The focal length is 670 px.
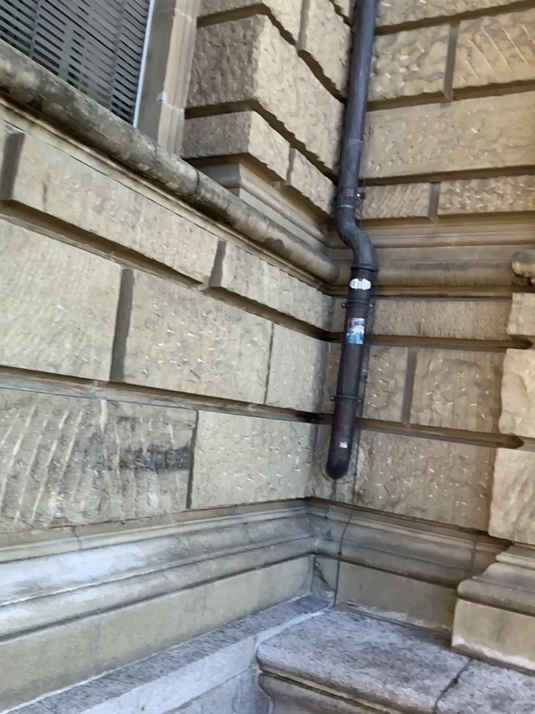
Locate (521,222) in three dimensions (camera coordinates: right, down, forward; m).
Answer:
(1.43, -0.76, 3.83)

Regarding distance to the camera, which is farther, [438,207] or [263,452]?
[438,207]

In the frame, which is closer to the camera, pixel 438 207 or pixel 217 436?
pixel 217 436

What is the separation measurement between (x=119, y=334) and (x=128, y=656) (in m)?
1.19

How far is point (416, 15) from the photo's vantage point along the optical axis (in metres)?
4.30

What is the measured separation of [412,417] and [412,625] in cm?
111

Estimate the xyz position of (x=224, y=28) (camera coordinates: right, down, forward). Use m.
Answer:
(-0.23, -1.75, 3.59)

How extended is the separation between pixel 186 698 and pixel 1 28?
110 inches

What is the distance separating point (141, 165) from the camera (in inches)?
99.5

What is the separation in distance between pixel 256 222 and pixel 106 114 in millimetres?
1152

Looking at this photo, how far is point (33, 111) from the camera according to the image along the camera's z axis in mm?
2151

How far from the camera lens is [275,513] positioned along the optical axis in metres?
3.69

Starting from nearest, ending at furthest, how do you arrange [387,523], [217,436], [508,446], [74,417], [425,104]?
[74,417], [217,436], [508,446], [387,523], [425,104]

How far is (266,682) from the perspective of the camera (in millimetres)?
3099

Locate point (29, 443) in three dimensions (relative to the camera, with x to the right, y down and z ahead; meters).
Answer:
(-0.76, 0.27, 2.14)

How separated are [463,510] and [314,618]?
986 mm

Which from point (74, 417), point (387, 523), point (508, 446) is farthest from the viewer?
point (387, 523)

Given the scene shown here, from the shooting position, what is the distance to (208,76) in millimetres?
3568

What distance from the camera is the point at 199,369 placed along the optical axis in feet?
9.66

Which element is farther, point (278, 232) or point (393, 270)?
point (393, 270)

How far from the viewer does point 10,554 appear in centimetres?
220

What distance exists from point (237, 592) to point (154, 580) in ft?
2.15

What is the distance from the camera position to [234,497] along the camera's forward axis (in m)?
3.27
